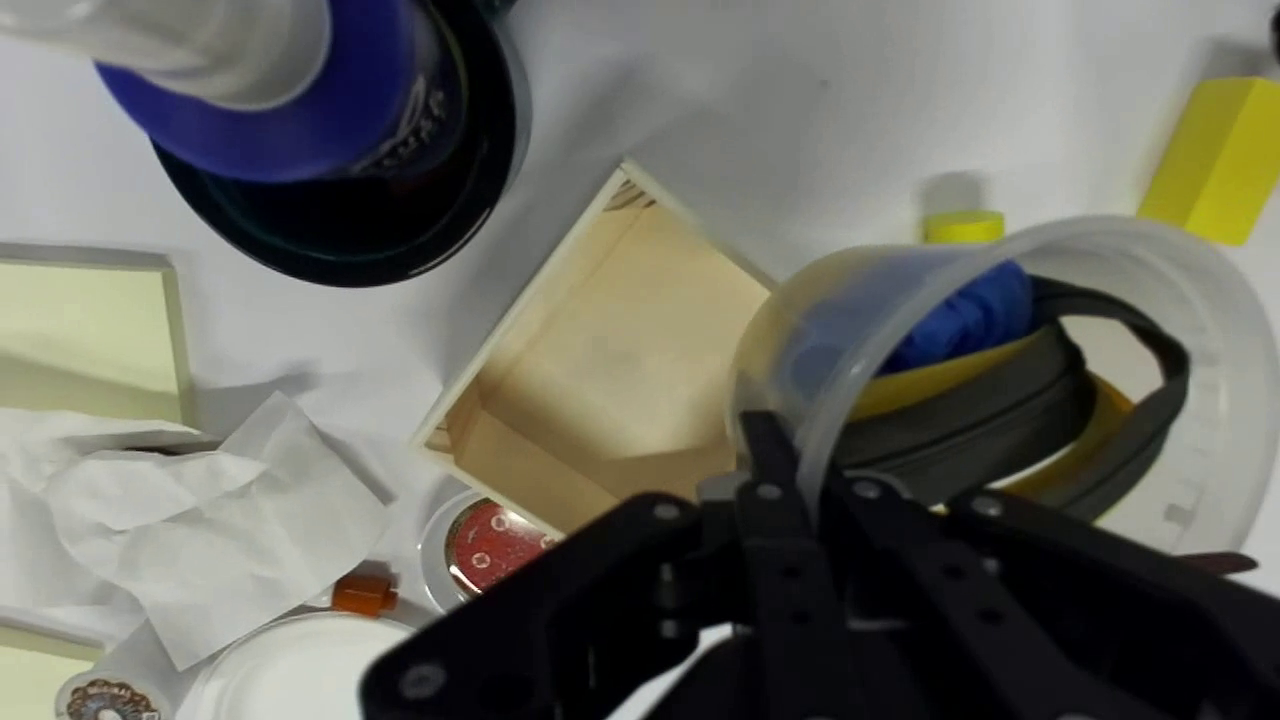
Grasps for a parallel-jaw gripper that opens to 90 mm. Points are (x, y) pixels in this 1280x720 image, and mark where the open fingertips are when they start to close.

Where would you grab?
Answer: [[496, 273], [552, 314]]

